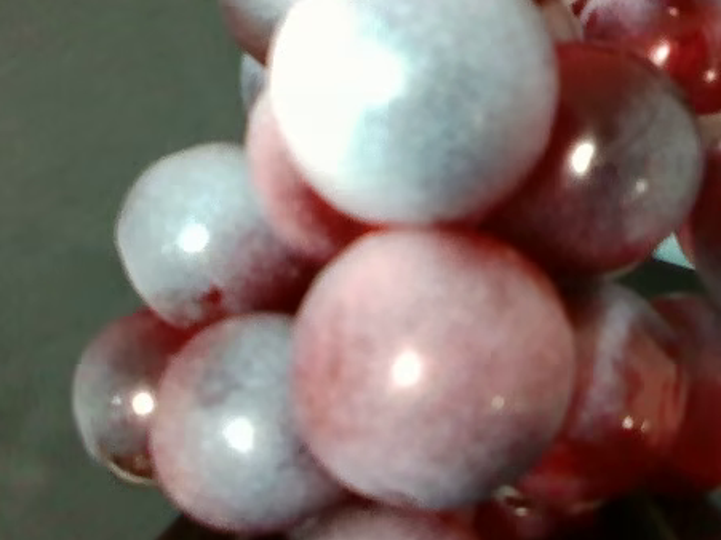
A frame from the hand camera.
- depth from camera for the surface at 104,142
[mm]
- 337 mm
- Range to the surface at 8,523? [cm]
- 34.7 cm
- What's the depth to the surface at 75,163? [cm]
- 33.7 cm
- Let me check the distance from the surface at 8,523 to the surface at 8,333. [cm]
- 6.7 cm
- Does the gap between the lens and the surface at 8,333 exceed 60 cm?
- no
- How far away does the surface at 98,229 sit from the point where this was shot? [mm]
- 340 mm
